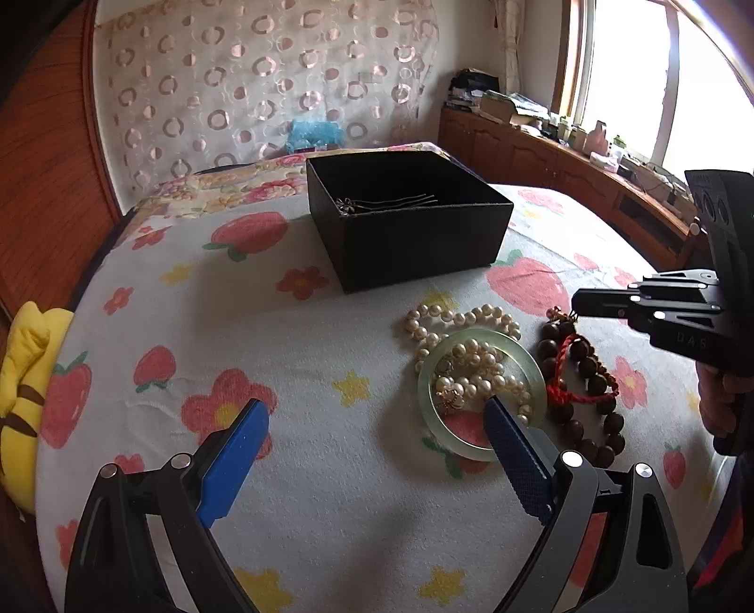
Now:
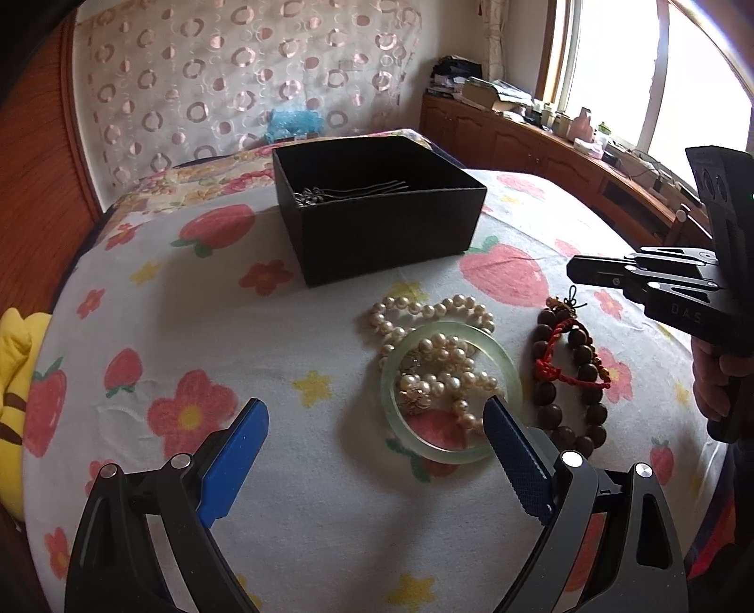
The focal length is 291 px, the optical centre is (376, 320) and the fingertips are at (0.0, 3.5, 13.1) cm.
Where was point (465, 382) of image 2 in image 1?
[495, 385]
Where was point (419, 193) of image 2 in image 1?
[451, 207]
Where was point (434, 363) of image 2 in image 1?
[467, 367]
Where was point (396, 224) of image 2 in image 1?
[431, 236]
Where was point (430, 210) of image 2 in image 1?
[462, 224]
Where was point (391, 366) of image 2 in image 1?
[428, 369]
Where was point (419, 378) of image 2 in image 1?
[453, 380]
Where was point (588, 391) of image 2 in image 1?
[600, 404]
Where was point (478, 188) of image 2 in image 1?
[505, 204]
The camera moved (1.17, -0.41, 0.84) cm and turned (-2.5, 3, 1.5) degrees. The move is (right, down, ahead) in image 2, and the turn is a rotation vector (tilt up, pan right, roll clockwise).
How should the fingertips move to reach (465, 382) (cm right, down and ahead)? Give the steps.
Match in image 1: (495, 385)
Lens distortion: too large to triangulate
Depth ≈ 13.3 cm
Right of the camera ≈ 4.3 cm
Down from the camera ≈ 3.0 cm
Offset = (right, down, depth) - fingertips = (4.3, 3.0, 13.3) - (0.0, 3.5, 13.1) = (4.3, -0.5, 0.2) cm
If I closed now, would that point be between the fingertips? maybe
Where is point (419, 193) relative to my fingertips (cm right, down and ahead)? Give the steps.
Match in image 1: (451, 207)
Lens distortion: too large to triangulate
Depth ≈ 15.6 cm
Right of the camera ≈ 2.5 cm
Down from the camera ≈ -7.4 cm
Offset = (right, down, depth) - fingertips = (2.5, -7.4, 15.6) - (0.0, 3.5, 13.1) = (2.5, -10.9, 2.5) cm
If I closed now, would that point be between the fingertips? no
